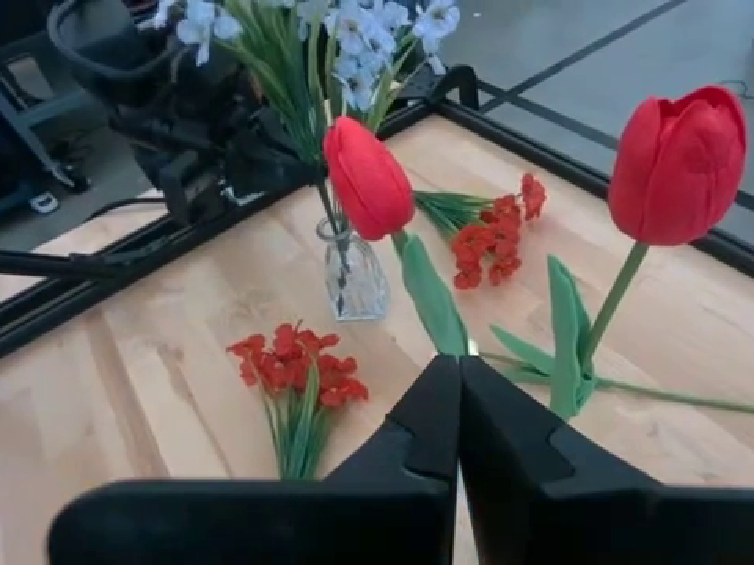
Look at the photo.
Left/right direction to push the red flower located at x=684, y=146 to the broad green leaf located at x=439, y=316: left.
Along the camera's depth axis, the red flower relative to the broad green leaf is closer.
Vertical direction in the photo, the red flower to the broad green leaf: down.
